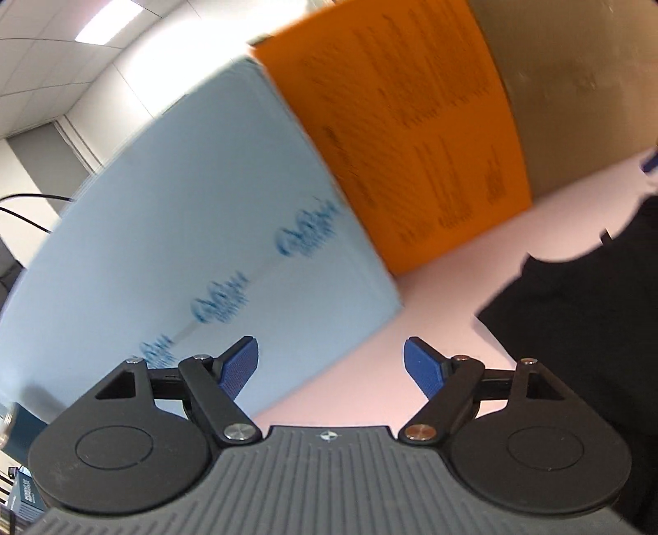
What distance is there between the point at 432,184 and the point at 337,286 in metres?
0.146

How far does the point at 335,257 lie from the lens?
0.887 ft

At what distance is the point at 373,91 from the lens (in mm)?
248

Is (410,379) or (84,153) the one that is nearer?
(410,379)

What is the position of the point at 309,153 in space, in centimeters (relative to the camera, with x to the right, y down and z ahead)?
(-1.5, -8.9, 22.3)

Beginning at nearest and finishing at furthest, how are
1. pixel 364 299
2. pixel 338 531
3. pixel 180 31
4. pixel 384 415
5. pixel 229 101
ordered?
1. pixel 338 531
2. pixel 229 101
3. pixel 384 415
4. pixel 364 299
5. pixel 180 31

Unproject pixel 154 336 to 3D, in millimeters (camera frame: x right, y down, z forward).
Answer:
(-170, 64, 257)

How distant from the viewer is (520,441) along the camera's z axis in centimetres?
5.2

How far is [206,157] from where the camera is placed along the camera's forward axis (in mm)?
207

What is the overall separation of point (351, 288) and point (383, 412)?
0.118 metres

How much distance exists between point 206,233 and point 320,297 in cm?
11.8

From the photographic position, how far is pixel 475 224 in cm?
31.7

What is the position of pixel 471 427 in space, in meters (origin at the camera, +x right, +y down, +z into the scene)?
(0.034, 0.038, 0.061)

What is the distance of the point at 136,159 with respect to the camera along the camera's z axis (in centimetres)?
18.9

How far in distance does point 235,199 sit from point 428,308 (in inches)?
8.01

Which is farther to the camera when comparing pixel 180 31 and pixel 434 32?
pixel 180 31

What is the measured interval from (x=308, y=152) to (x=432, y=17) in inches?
7.20

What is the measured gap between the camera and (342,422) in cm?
24.6

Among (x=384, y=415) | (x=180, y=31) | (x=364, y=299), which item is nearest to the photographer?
(x=384, y=415)

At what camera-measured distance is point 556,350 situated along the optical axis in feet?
0.556

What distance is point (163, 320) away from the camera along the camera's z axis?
253 mm

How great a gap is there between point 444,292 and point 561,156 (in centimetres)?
24.4
